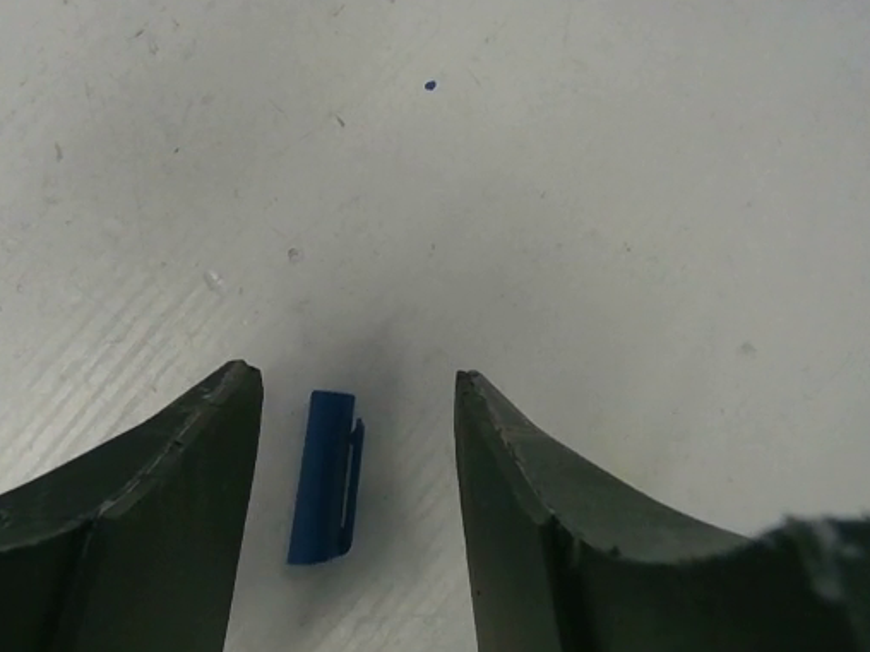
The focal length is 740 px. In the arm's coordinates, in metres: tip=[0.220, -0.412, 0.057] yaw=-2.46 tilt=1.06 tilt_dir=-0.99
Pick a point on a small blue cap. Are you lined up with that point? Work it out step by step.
Small blue cap: pixel (324, 480)
Where the gripper would land if lowered vertically: (331, 389)
Gap right in the image ~ -0.001 m
Gap up in the image ~ -0.022 m
Image right, in the arm's axes = (cos(yaw), sin(yaw)) = (cos(-2.46), sin(-2.46)) = (-0.777, -0.630)
Image up, in the arm's axes = (-sin(yaw), cos(yaw)) = (0.630, -0.777)
Move = gap right * image right + gap up * image up = -0.001 * (-0.777, -0.630) + (-0.022) * (0.630, -0.777) = (-0.013, 0.018) m
Target = tip + move = (0.220, -0.412) + (-0.013, 0.018) = (0.207, -0.394) m
Distance to move = sqrt((-0.013)**2 + 0.018**2) = 0.022 m
Lined up (within 0.02 m)? 0.022 >= 0.02, so no
